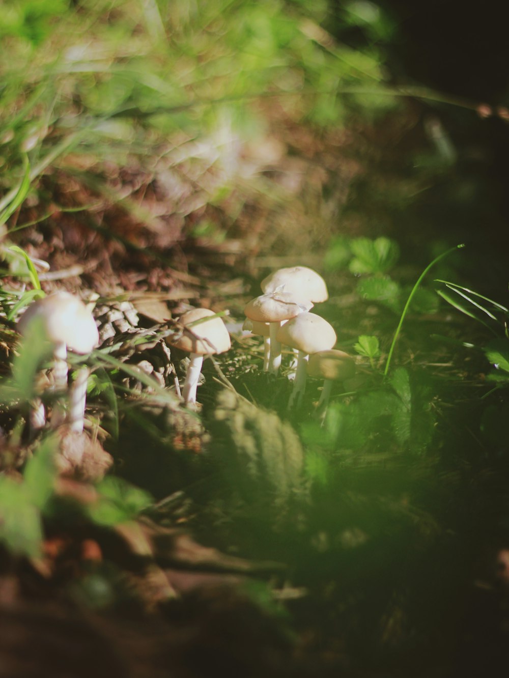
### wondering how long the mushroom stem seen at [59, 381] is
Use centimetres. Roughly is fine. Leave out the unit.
3

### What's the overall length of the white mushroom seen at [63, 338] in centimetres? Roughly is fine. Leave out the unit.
5

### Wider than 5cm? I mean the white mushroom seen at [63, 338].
Nope

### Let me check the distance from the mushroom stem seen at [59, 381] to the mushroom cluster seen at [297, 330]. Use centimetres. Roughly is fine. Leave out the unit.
10

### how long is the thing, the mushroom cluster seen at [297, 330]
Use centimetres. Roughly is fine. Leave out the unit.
6

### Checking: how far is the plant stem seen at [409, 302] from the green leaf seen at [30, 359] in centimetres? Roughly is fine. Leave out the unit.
16

